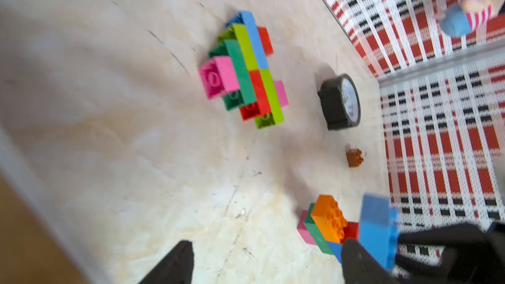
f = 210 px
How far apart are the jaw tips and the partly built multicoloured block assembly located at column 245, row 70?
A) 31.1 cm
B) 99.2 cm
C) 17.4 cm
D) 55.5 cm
C
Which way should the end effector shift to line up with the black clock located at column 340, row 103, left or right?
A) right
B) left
A
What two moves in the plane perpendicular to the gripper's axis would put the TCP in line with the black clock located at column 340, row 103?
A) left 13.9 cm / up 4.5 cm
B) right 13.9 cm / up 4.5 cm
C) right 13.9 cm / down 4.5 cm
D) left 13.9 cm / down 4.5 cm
C
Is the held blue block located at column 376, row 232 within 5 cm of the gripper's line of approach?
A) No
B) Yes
A
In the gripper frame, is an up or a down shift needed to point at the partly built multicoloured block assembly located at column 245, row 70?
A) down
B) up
B
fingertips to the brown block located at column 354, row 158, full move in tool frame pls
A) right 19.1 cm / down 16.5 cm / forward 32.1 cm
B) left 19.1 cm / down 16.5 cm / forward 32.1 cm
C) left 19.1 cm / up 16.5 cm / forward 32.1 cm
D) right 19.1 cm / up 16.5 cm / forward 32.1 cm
A
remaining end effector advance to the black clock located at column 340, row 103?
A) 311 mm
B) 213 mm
A
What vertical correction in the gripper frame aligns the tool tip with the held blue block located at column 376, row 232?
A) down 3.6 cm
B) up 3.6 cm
A
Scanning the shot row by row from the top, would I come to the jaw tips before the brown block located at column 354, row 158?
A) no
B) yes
A
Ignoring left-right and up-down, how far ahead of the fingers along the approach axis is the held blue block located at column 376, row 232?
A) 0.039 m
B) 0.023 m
A
